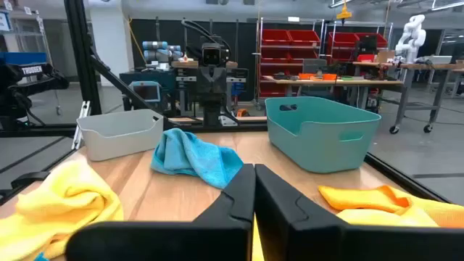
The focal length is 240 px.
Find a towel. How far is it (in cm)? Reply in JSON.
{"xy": [73, 201], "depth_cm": 31.8}
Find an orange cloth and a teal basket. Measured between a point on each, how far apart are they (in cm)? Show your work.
Orange cloth: at (407, 213), depth ≈ 26.5 cm
Teal basket: at (321, 130), depth ≈ 45.1 cm
Difference in the image plane ≈ 10.0 cm
Depth difference = 45.1 - 26.5 = 18.6 cm
Straight-line distance = √(difference in the image plane² + depth difference²) = √(10.0² + 18.6²) = 21.1 cm
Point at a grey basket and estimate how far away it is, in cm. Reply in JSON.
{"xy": [114, 141], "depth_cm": 54.7}
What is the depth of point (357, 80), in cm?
313.5
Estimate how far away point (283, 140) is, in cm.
56.3
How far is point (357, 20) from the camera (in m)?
4.372
